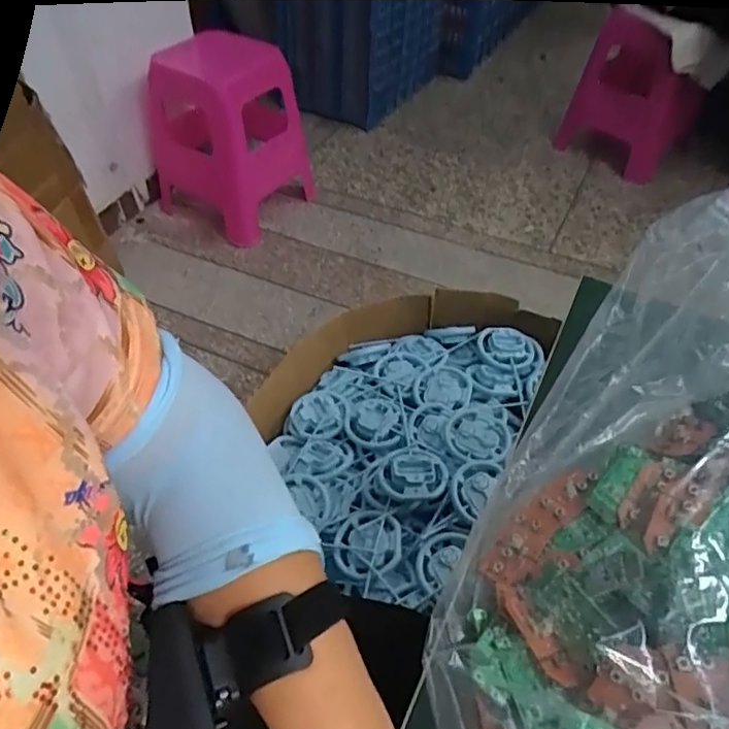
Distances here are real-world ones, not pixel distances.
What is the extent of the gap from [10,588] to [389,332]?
98.4 centimetres

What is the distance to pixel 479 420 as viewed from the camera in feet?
3.08

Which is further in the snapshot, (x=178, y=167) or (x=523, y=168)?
(x=523, y=168)

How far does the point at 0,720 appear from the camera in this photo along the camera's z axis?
0.546ft

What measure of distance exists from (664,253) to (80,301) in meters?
0.34

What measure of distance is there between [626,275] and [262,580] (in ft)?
0.97

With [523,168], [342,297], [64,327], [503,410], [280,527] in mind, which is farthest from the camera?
[523,168]

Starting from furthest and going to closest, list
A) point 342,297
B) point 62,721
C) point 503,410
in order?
point 342,297 → point 503,410 → point 62,721

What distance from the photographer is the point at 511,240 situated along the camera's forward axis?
66.03 inches

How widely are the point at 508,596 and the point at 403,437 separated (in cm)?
57.8

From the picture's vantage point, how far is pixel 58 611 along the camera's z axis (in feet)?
0.63

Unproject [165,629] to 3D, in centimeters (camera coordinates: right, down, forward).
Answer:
(-10.2, 13.6, 30.0)

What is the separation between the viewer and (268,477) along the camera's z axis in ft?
1.06

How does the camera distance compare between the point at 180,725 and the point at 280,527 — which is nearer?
the point at 180,725

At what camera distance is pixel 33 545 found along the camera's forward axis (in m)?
0.19

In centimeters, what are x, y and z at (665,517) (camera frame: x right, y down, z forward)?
(19.7, 10.0, 38.3)

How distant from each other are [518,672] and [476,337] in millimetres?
811

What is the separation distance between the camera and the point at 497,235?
66.38 inches

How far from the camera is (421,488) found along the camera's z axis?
849 mm

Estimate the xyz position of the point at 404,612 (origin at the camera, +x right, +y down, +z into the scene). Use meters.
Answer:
(0.040, 0.247, 0.583)

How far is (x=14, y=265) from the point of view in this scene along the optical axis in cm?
21.6

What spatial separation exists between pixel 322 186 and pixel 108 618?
5.761 feet

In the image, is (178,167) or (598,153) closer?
(178,167)
